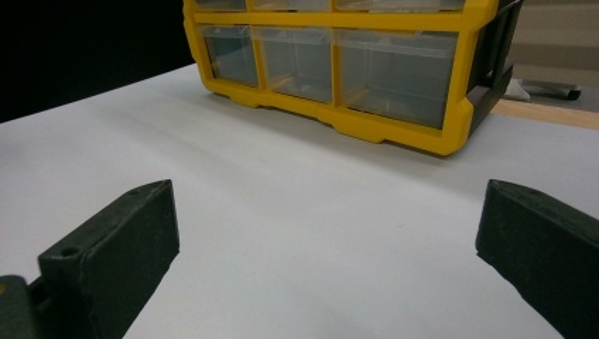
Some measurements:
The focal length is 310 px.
Judging by depth only, is the spot at pixel (150, 103) nearer to the viewer than the spot at pixel (437, 19)? True or false?
false
Estimate how far from the lens the spot at pixel (126, 43) is. (Unit: centimetres) Leave out the unit.
91.2
How far away from the viewer does the spot at pixel (89, 317) sit, in centimetres? Leave out the unit.
5.9
how far past the spot at pixel (64, 259) is the spot at pixel (401, 243), depth-wise
(Unit: centimetres) Leave out the unit.
14.5
